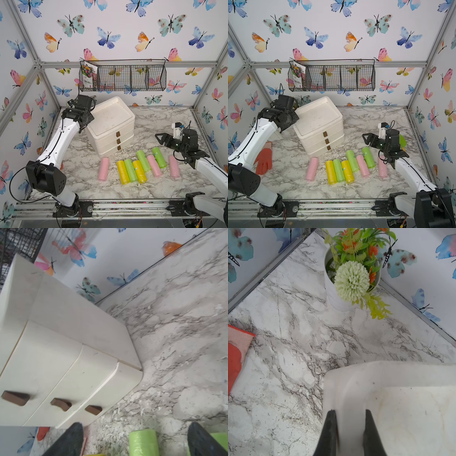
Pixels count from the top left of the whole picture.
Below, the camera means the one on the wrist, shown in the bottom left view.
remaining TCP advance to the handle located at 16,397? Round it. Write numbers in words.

Four inches

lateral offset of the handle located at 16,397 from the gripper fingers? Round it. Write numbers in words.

Left seven inches

